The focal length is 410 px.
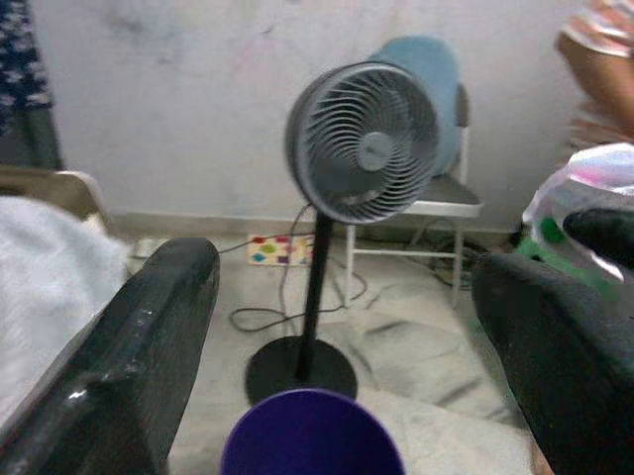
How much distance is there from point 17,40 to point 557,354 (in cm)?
117.2

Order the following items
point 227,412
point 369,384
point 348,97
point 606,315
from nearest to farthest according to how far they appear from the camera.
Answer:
point 606,315
point 348,97
point 227,412
point 369,384

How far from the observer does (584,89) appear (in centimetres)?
82.3

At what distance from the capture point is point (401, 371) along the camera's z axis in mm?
1091

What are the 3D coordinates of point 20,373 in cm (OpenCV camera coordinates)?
(-14.0, 6.4, 19.0)

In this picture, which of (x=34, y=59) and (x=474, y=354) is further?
(x=474, y=354)

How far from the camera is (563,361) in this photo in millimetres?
67

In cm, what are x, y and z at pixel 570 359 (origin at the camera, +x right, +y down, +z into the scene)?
(4.1, 2.0, 6.5)

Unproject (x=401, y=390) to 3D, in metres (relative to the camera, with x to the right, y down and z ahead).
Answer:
(0.214, 0.395, 1.037)

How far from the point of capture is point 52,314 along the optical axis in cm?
21.6

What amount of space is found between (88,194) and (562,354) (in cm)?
38.7

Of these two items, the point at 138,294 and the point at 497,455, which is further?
the point at 497,455

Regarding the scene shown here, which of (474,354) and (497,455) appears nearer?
(497,455)

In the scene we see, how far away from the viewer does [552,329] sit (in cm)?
7.0

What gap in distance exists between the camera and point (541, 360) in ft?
0.240

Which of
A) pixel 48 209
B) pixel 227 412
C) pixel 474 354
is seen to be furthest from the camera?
pixel 474 354

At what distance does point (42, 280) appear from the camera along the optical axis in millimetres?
229

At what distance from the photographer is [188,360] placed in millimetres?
79

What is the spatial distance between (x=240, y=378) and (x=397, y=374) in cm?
41.5

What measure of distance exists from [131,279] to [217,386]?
3.209 feet

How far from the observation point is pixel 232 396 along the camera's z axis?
94.6cm

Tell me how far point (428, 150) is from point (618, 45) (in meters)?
0.462

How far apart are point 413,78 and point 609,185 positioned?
16.39 inches
